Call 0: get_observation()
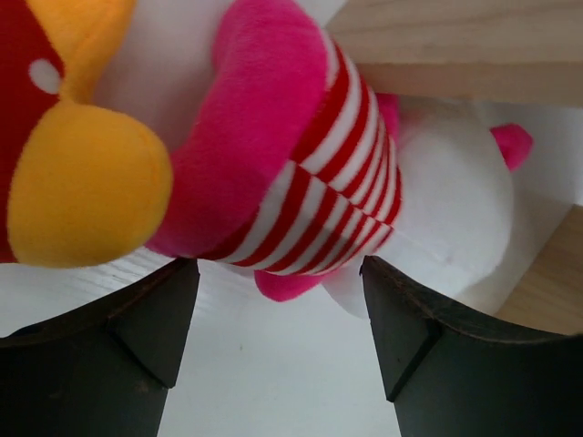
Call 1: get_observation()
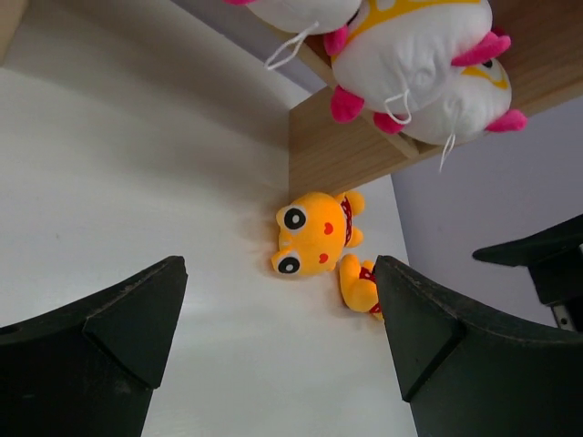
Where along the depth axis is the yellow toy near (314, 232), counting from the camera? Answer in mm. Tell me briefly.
The camera sees the yellow toy near (314, 232) at a depth of 457 mm.

